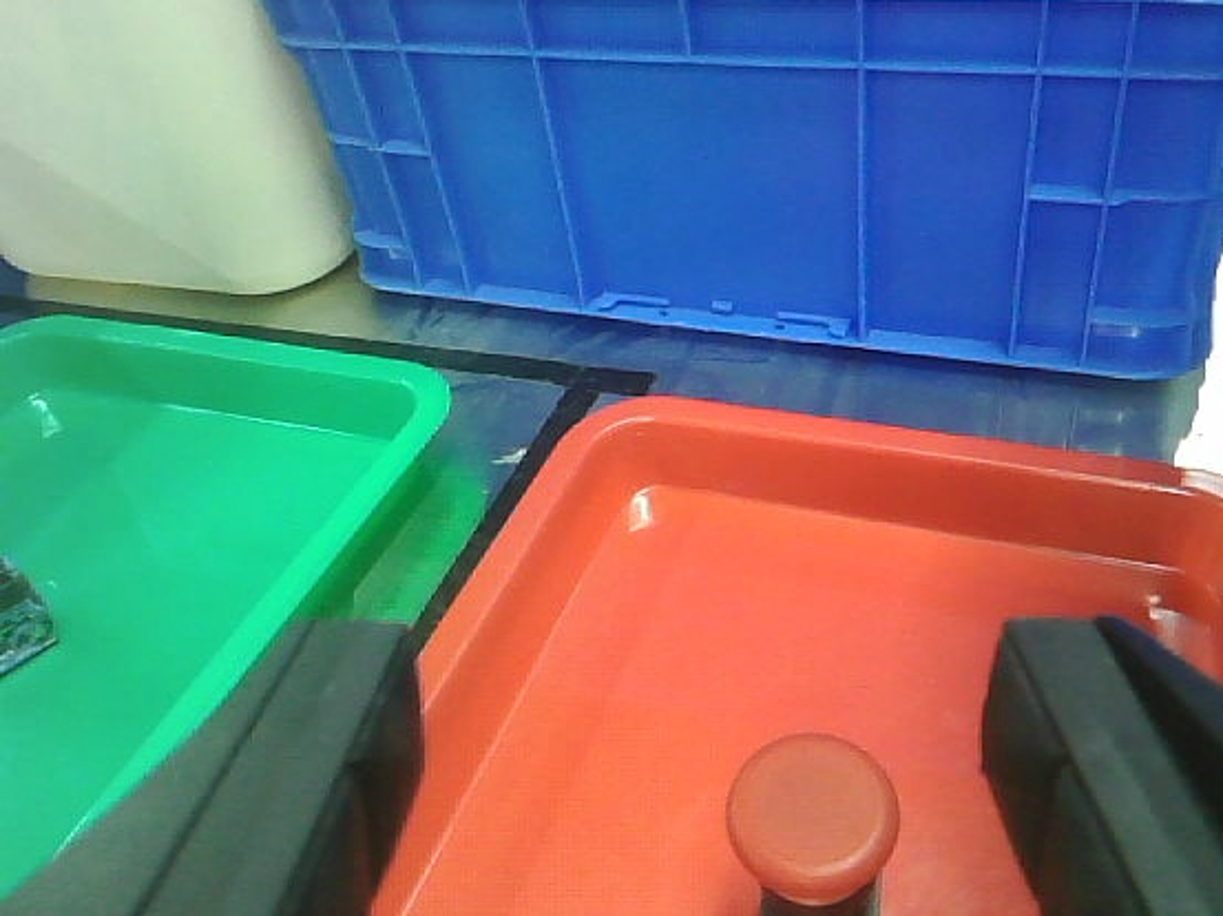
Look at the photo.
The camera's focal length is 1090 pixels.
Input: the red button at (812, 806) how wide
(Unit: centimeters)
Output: Roughly 3.6 centimeters
